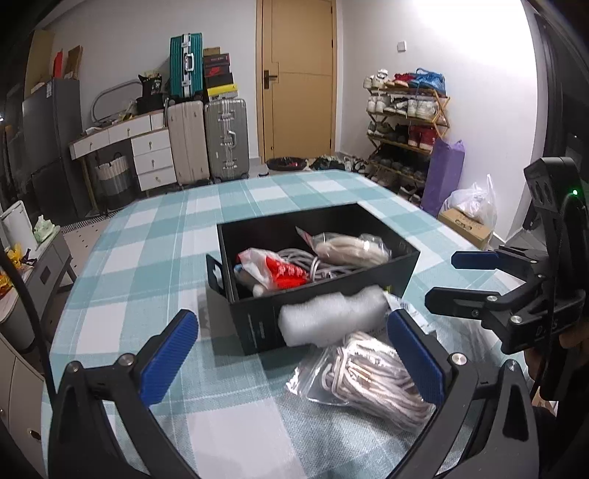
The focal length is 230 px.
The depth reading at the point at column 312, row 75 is seventy-seven inches.
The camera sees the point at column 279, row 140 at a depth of ninety inches.
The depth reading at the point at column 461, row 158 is forty-three inches.
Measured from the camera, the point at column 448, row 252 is twelve inches away.
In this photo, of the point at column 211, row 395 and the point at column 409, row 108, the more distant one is the point at column 409, row 108.
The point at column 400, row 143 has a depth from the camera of fifty-five inches.
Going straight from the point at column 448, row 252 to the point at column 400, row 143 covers fifty-five inches.
